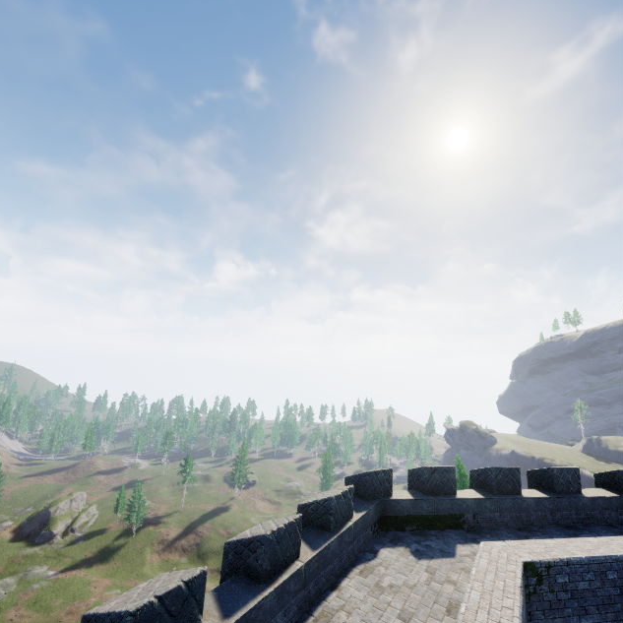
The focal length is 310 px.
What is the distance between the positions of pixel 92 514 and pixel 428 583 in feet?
281

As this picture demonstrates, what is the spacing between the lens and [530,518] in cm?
1238

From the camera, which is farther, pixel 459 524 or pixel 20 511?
pixel 20 511

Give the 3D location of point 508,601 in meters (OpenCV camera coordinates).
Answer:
(4.00, 5.95, 6.35)

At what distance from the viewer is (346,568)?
8.86 m

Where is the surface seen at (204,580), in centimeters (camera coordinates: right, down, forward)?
(-180, 456, 525)

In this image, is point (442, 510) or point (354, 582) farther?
point (442, 510)

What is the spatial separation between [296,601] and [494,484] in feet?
31.7

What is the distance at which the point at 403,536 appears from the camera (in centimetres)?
1088

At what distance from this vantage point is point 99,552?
5650 cm

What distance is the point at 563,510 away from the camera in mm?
12714

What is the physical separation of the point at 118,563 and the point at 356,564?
2718 inches

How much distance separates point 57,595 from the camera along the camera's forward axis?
44743 mm

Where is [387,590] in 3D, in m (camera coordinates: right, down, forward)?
(1.96, 7.26, 8.07)

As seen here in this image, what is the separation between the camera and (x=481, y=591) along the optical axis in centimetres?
663

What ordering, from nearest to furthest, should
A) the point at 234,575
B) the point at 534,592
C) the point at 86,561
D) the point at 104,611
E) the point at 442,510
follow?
the point at 104,611 → the point at 234,575 → the point at 534,592 → the point at 442,510 → the point at 86,561

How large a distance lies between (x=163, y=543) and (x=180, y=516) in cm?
935

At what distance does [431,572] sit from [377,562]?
152 cm

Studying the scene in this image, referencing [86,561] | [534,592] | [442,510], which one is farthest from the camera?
[86,561]

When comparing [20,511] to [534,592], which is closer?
[534,592]

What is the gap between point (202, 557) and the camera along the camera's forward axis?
60.2 metres

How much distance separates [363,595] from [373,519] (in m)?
2.96

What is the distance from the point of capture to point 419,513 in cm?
1153
